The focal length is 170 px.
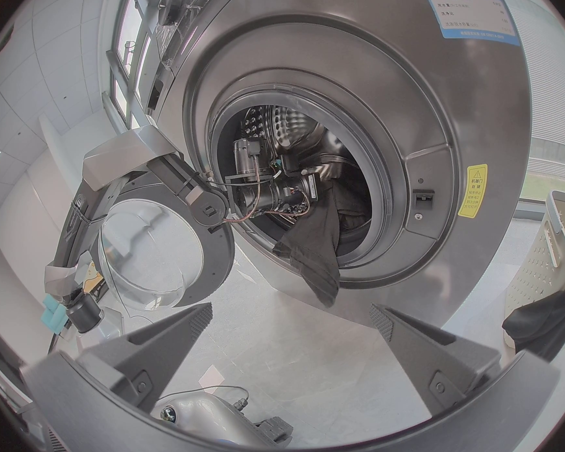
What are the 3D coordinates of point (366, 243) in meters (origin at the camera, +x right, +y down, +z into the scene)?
(0.115, 0.024, 0.216)

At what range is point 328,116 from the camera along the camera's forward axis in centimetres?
13.2

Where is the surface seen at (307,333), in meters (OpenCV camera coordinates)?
(0.075, 0.330, 0.461)

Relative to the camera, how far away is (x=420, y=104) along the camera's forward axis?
8.3 cm

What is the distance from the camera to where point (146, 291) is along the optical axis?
402 mm

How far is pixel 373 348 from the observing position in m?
0.354

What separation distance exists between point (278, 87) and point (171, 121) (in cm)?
26.6

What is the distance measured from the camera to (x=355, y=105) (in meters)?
0.116

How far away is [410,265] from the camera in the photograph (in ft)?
0.651

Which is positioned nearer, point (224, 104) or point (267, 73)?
point (267, 73)

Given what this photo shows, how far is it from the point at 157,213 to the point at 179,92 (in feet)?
0.841

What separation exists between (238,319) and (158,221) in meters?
0.453

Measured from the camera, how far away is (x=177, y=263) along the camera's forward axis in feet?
1.305

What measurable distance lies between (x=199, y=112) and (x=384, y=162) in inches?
11.02

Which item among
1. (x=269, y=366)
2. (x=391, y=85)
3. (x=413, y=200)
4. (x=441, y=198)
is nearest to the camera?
(x=391, y=85)

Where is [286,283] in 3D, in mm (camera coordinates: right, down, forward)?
(12, 183, 520)

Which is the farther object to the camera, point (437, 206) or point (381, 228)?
point (381, 228)

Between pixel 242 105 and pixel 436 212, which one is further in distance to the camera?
pixel 242 105

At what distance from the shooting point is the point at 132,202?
0.300m

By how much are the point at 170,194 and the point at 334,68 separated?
367 mm

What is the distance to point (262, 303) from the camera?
0.607 meters

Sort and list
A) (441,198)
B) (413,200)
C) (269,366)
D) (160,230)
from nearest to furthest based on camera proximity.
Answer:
(441,198), (413,200), (160,230), (269,366)

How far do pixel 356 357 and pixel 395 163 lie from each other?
0.471 meters
